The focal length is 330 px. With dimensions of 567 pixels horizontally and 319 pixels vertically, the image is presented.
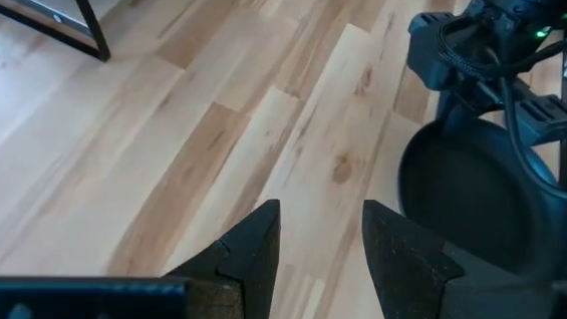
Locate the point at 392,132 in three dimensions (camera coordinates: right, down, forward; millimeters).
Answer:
(126, -31, 370)

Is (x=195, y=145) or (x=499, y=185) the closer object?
(x=195, y=145)

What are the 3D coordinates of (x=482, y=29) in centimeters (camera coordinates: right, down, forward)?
(16.3, -10.7, 25.8)

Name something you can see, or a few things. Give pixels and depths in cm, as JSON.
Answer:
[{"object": "plate", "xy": [476, 206], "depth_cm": 34.8}]

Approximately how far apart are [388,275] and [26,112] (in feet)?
1.166

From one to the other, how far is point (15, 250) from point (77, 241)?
0.143 feet

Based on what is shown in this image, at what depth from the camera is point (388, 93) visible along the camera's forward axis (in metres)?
0.392

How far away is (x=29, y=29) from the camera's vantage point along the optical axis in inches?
13.45

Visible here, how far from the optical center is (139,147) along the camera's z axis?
0.313 meters

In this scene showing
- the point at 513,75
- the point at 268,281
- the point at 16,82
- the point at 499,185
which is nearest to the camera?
the point at 268,281

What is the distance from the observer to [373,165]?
349mm

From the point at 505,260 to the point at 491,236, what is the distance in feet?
0.087

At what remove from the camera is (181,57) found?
1.184 ft

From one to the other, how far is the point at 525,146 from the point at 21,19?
1.612 ft

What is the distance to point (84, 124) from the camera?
0.313 m

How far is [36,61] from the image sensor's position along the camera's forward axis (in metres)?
0.329

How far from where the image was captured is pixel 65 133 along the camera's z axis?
12.05 inches

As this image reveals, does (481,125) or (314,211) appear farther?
(481,125)
